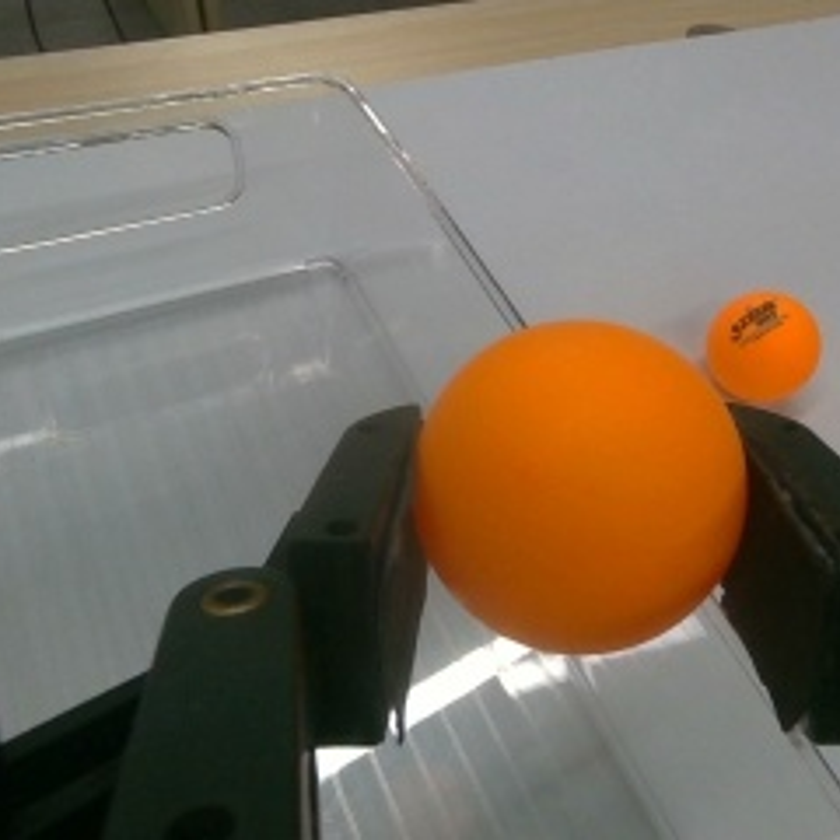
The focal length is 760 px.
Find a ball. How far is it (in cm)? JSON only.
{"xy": [579, 484], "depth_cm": 7.0}
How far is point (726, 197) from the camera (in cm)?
36.1
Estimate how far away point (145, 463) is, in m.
0.236
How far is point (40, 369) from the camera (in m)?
0.249
